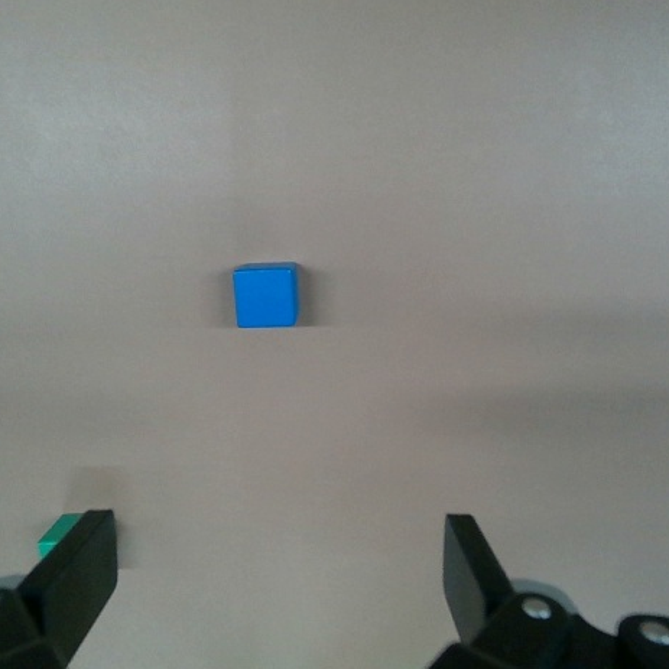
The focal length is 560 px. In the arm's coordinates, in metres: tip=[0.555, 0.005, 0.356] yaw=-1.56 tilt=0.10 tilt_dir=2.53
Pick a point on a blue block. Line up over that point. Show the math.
Blue block: at (266, 285)
Spot straight below the gripper: (329, 313)
Gap right in the picture ≈ -0.052 m
Gap up in the picture ≈ 0.032 m
Picture right, in the arm's axes = (cos(yaw), sin(yaw)) = (cos(-1.56), sin(-1.56)) = (0.011, -1.000)
Picture up, in the arm's axes = (-sin(yaw), cos(yaw)) = (1.000, 0.011)
Move = gap right × picture right + gap up × picture up = -0.052 × (0.011, -1.000) + 0.032 × (1.000, 0.011) = (0.031, 0.052) m
New position = tip + move = (0.555, 0.005) + (0.031, 0.052) = (0.586, 0.057) m
Distance to move = √(0.031² + 0.052²) = 0.061 m
Lined up before the move (within 0.02 m)? 0.061 ≥ 0.02, so no
